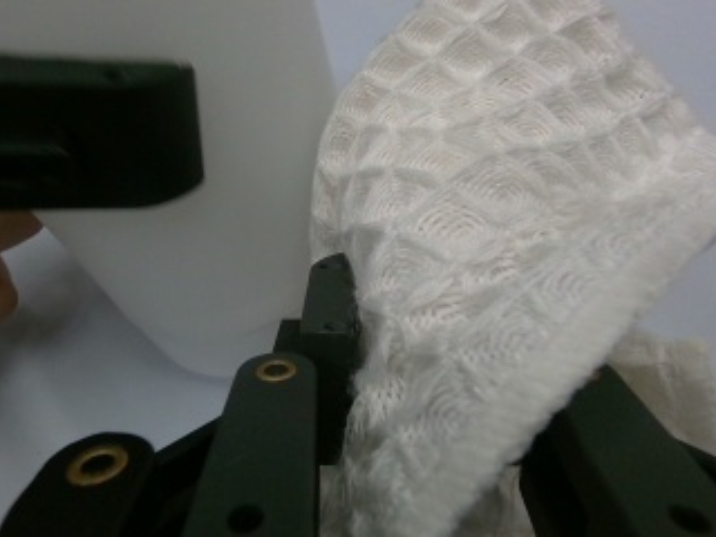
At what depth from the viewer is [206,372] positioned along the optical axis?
0.158m

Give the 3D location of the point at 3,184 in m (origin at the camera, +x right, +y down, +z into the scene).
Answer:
(-0.051, -0.012, 0.070)

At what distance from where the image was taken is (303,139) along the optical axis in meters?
0.099

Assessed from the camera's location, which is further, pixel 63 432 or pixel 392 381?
pixel 63 432

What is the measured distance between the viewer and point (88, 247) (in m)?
0.112

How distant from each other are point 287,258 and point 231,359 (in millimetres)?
46

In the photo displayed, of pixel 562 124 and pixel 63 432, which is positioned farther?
pixel 63 432

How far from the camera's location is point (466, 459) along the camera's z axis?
0.199ft

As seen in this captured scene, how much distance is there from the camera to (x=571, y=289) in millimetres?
67

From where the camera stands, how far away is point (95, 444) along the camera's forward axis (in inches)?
2.33

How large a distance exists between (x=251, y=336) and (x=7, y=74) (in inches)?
3.83

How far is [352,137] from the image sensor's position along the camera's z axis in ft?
0.326

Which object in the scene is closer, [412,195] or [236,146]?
[412,195]

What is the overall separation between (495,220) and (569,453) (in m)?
0.036

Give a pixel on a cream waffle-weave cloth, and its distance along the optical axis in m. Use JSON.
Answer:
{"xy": [513, 245], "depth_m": 0.074}

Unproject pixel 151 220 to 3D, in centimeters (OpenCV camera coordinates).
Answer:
(-4.6, -1.1, 10.7)

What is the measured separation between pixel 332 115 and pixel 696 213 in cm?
7.0

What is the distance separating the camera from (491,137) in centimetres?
8.5
